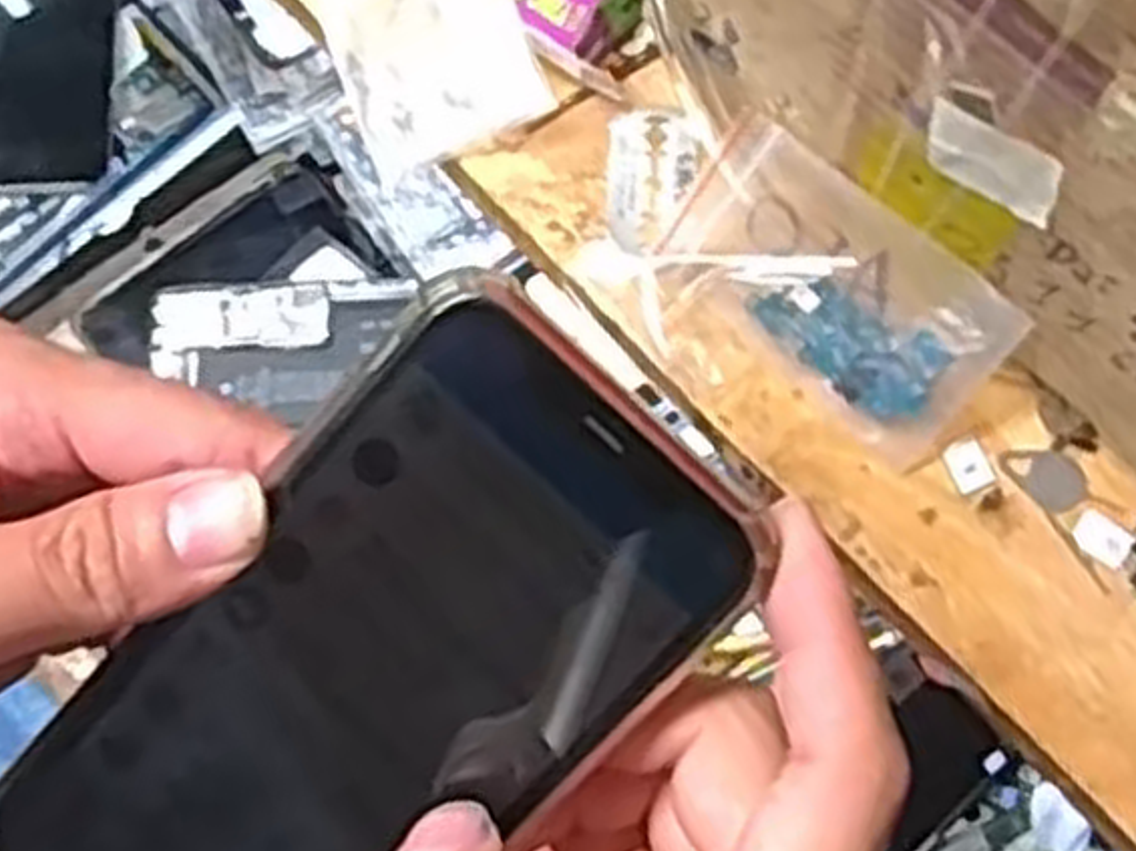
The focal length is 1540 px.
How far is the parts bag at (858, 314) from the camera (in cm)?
36.1
